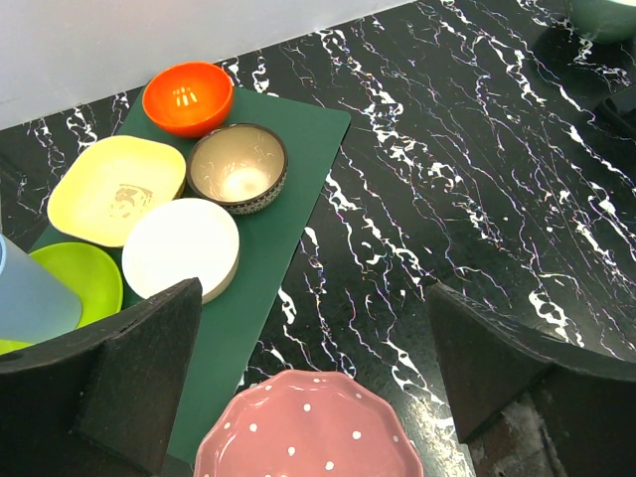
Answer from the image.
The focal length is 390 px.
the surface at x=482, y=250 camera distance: 17.0 inches.
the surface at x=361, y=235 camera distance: 17.6 inches.
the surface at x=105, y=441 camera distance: 3.3 inches.
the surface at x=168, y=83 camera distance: 19.9 inches.
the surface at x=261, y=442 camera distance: 13.6 inches.
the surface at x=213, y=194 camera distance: 17.3 inches.
